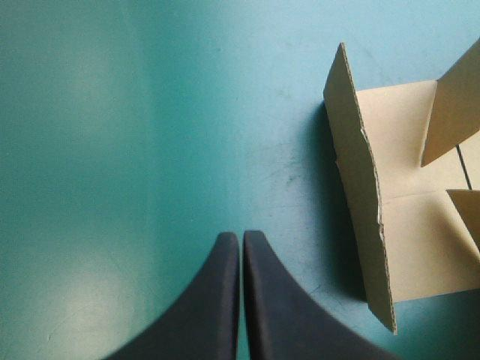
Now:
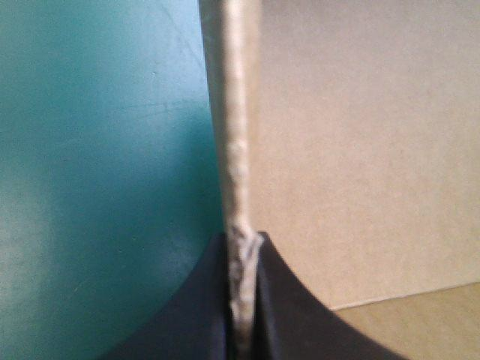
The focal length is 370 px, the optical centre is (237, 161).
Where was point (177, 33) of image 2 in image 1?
[378, 73]
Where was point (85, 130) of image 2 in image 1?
[305, 154]
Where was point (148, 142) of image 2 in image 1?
hidden
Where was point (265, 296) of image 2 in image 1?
on the gripper
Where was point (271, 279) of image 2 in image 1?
on the gripper
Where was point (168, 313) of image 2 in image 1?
on the gripper
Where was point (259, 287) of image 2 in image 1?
on the gripper
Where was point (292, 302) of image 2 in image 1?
on the gripper
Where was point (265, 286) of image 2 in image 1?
on the gripper
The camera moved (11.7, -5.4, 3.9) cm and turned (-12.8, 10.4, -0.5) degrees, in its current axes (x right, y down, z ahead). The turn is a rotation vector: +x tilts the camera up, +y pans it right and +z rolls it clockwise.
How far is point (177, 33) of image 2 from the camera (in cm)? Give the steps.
Same point in image 1: (378, 73)
Lens distortion: small
Corrected for the turn = (378, 73) rotated by (12.8, -10.4, 0.5) degrees = (314, -13)
Parallax in x = 314 - 177 = 137 px
Pixels from centre = 314 - 237 = 77 px
Depth = (focal length * move right - pixels from centre * move ahead) / parallax = (370 * 11.7 - 77 * 3.9) / 137 = (4329 - 300.3) / 137 = 4028.7 / 137 = 29.4 cm
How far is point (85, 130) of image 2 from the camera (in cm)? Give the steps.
Same point in image 1: (305, 154)
Lens distortion: small
Corrected for the turn = (305, 154) rotated by (12.8, -10.4, 0.5) degrees = (238, 70)
Parallax in x = 238 - 85 = 153 px
Pixels from centre = 238 - 237 = 1 px
Depth = (focal length * move right - pixels from centre * move ahead) / parallax = (370 * 11.7 - 1 * 3.9) / 153 = (4329 - 3.9) / 153 = 4325.1 / 153 = 28.3 cm
